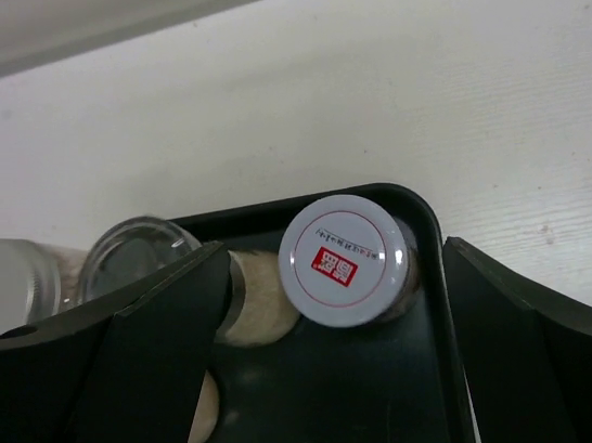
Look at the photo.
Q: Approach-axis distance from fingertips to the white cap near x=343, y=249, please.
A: 2.7 centimetres
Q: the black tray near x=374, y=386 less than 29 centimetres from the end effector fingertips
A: yes
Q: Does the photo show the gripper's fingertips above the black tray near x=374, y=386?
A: yes
